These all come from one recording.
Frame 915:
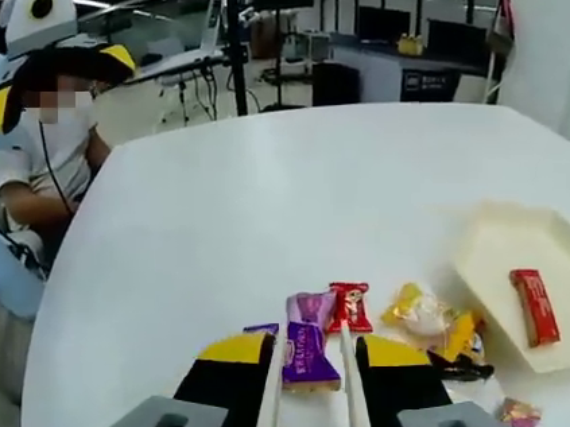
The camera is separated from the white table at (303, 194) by 0.34 metres.
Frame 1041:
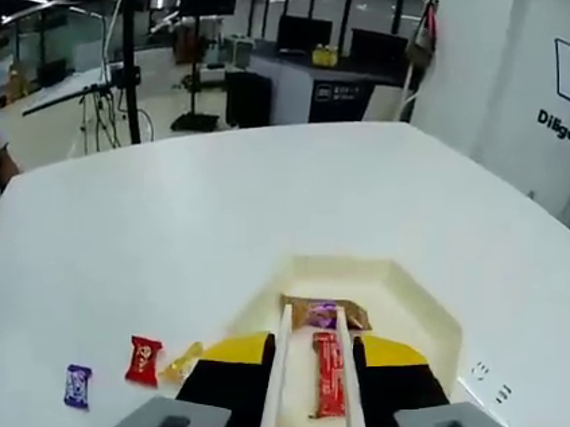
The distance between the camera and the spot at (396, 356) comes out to 0.08 metres.
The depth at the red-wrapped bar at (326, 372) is 0.20 metres.
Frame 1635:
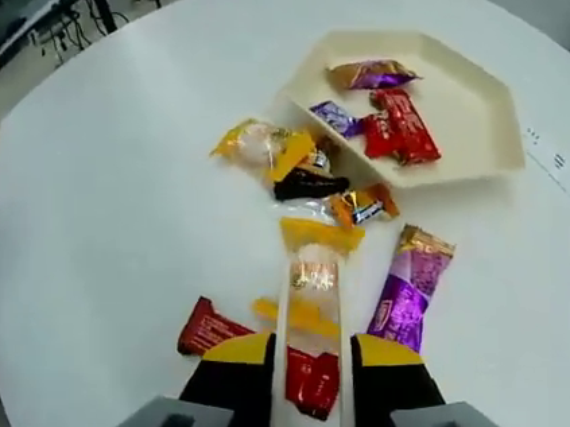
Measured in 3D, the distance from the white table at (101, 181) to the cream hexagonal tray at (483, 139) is 0.34 metres.
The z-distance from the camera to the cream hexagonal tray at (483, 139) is 0.20 metres.
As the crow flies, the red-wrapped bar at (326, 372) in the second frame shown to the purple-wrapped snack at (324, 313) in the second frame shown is 0.06 metres.
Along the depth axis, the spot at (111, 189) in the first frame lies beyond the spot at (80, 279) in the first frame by 0.14 metres.
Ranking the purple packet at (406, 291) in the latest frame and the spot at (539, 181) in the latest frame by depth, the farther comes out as the spot at (539, 181) in the latest frame.
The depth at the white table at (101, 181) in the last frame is 0.21 metres.
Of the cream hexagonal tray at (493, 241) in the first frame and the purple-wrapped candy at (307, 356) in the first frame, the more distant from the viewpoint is the cream hexagonal tray.
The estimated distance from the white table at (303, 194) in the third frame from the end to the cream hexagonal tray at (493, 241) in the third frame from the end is 0.22 metres.
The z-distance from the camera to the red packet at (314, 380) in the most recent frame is 0.13 metres.
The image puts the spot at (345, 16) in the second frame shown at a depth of 3.38 metres.
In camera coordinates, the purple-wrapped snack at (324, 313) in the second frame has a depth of 0.25 metres.
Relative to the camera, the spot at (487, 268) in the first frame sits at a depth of 0.21 metres.
